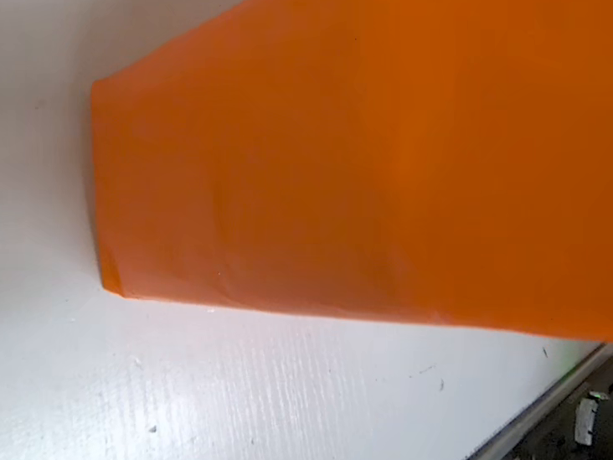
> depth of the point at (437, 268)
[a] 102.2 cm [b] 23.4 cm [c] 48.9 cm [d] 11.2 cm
d
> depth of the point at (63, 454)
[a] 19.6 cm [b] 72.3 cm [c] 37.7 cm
a
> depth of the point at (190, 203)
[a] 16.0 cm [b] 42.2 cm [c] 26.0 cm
a
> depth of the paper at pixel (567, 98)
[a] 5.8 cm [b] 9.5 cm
b
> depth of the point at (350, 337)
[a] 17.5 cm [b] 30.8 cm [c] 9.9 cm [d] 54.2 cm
b
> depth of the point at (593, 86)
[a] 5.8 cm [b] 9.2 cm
b
